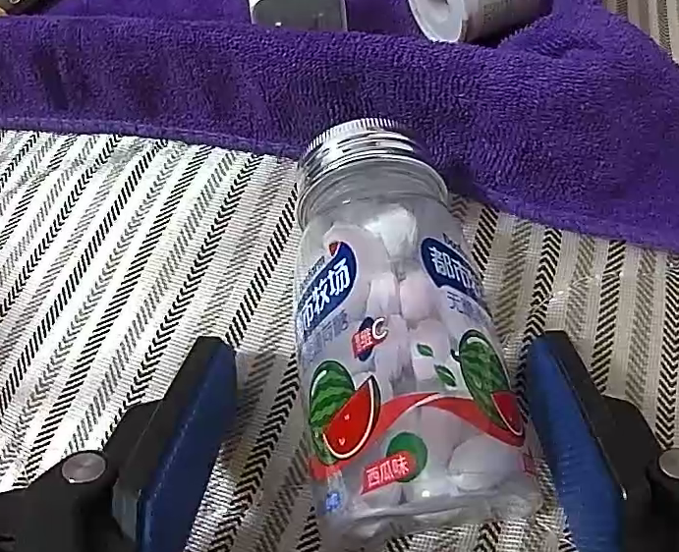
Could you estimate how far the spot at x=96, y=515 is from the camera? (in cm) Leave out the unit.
7.4
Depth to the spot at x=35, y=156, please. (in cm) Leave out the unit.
17.1
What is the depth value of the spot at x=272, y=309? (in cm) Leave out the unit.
13.7
